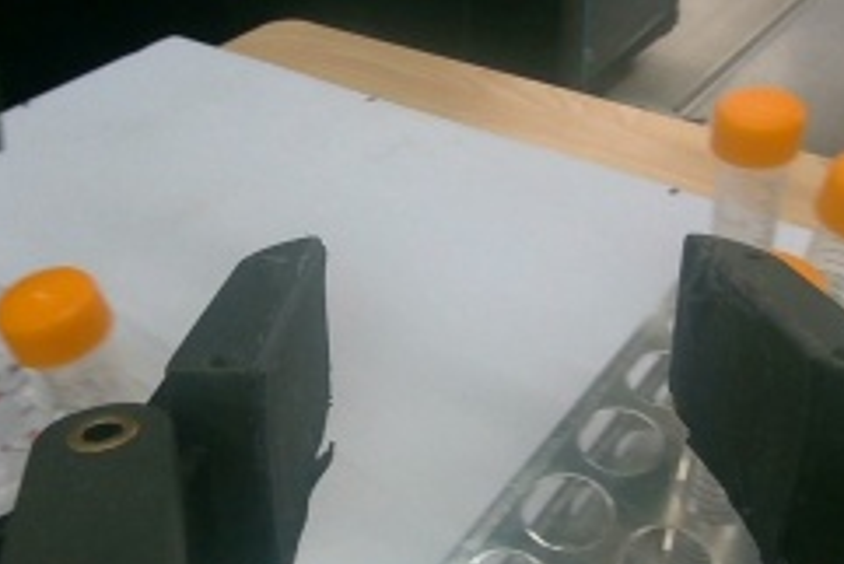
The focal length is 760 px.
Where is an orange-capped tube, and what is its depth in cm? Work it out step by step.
Position in the image: (761, 117)
Opposite edges: (716, 157), (784, 171)
Apparent size = √((784 - 716)² + (171 - 157)²) = 69 px
True size ≈ 1.6 cm
Depth = focal length × true size / apparent size = 760 × 1.6 / 69 = 17.6 cm
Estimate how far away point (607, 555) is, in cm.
15.6
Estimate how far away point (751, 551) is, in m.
0.154
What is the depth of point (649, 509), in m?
0.163
